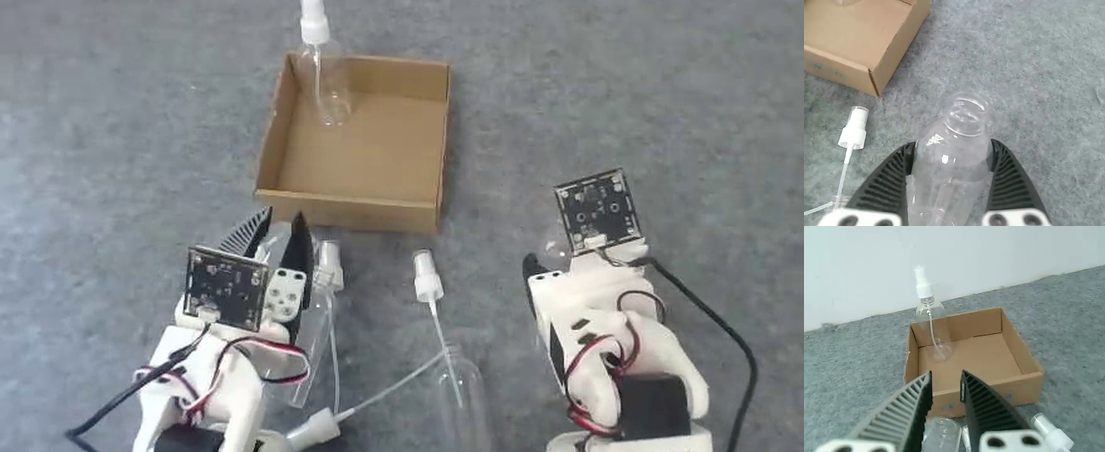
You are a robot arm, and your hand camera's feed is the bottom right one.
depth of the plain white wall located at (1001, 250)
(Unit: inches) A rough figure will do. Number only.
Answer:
20
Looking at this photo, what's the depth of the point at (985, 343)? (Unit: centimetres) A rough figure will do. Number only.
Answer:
38
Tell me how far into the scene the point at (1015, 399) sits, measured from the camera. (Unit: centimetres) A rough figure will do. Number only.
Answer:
26
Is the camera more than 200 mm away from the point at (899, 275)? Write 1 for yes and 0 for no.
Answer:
1
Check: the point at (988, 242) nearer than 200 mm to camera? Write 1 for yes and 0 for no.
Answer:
0
